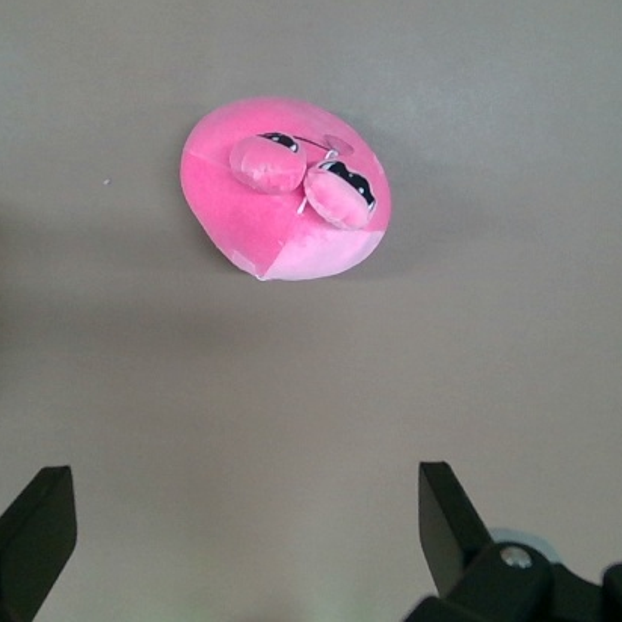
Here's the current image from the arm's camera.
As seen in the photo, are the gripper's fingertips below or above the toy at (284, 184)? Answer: below
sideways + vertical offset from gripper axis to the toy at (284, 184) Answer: 0.5 inches to the right; 3.3 inches up
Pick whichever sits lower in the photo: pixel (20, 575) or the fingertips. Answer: pixel (20, 575)
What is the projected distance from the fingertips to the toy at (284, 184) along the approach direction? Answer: about 10.4 inches
